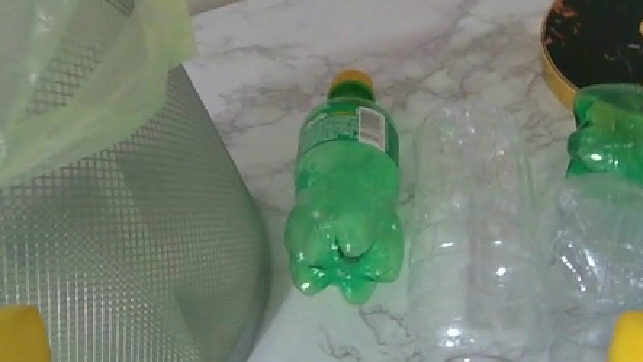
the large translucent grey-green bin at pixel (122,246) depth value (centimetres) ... 21.8
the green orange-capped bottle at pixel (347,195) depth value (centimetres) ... 29.7
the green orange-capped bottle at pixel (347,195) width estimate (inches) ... 2.3
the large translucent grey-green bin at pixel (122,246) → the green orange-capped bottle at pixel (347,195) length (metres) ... 0.120
